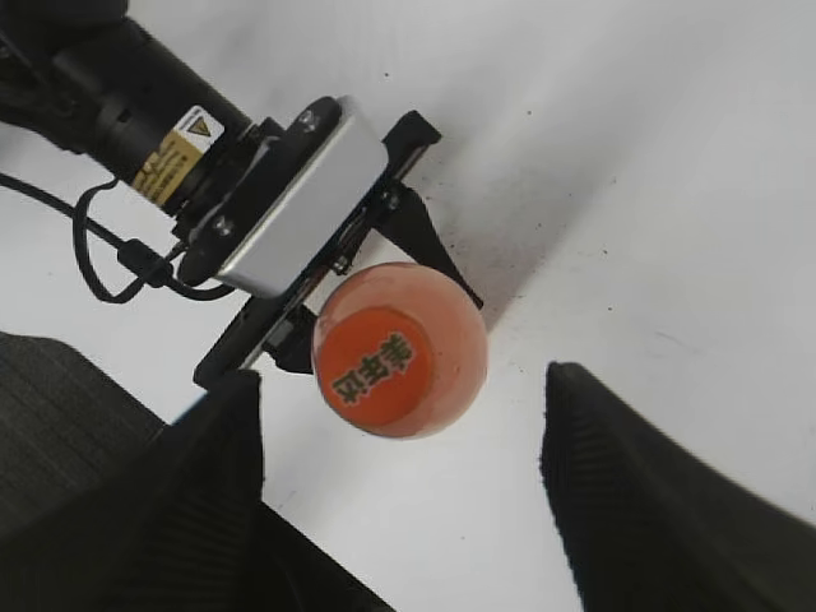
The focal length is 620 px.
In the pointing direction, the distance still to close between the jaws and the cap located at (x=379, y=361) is 3.2 cm.
